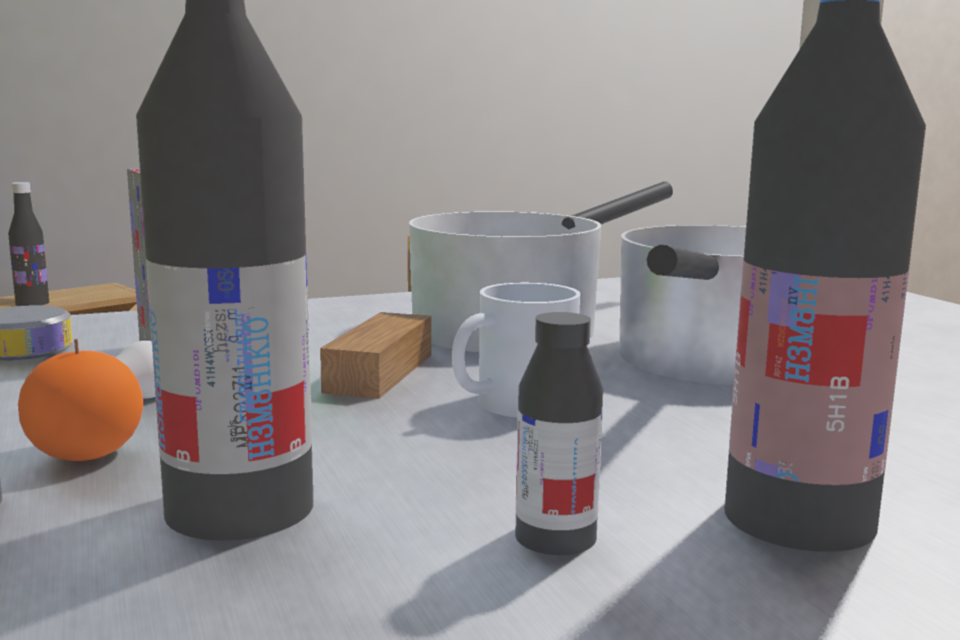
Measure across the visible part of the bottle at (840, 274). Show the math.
Physical size ~ 8.5 cm
Endpoints: (743, 263), (907, 283)
Apparent size = sqrt((907 - 743)**2 + (283 - 263)**2) = 165 px
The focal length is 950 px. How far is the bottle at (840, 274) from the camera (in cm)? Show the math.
Depth = focal length * physical size / apparent size = 950 * 8.5 / 165 = 48.9 cm
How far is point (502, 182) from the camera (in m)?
3.160
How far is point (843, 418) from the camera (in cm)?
51.1
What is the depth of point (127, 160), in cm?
317.7
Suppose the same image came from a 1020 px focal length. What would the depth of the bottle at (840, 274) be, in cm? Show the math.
Depth = focal length * physical size / apparent size = 1020 * 8.5 / 165 = 52.5 cm
